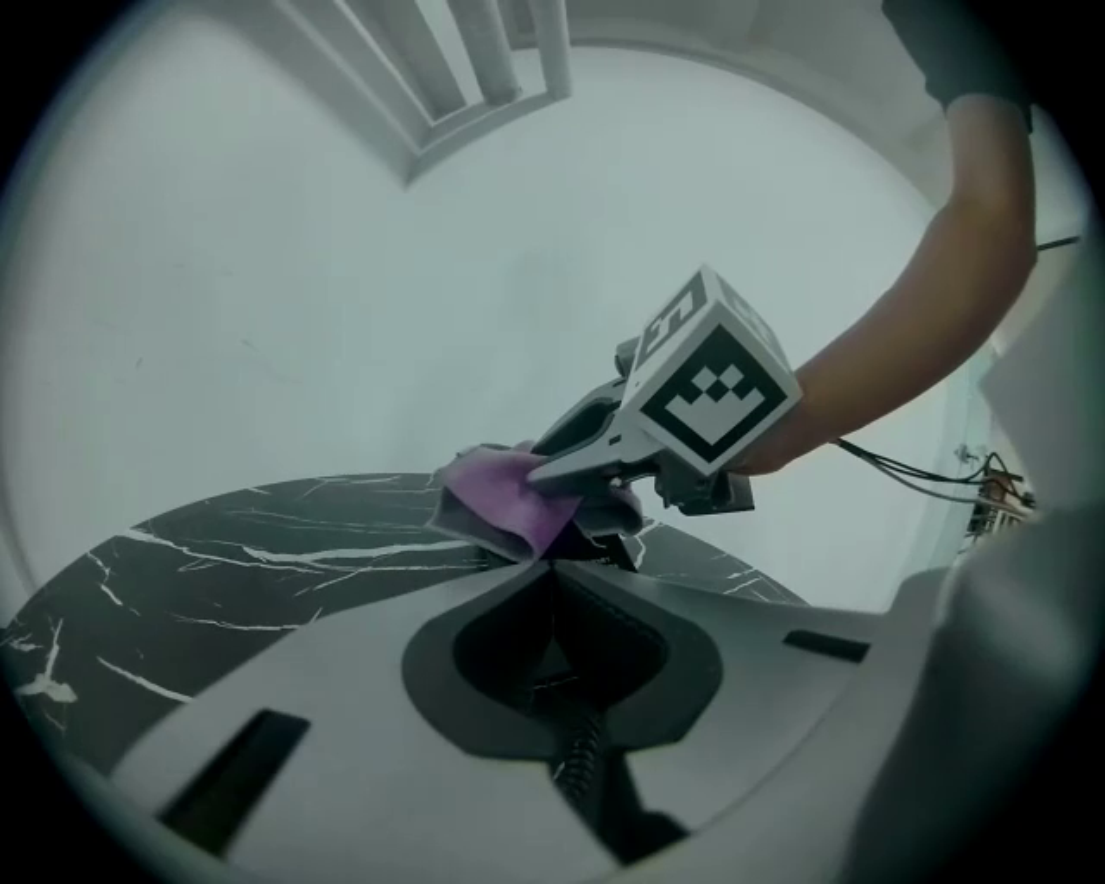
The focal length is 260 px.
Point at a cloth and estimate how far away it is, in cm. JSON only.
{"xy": [489, 508], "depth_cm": 21.0}
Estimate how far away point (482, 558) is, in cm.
27.0
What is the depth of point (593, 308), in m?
0.62
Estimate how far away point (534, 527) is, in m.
0.20
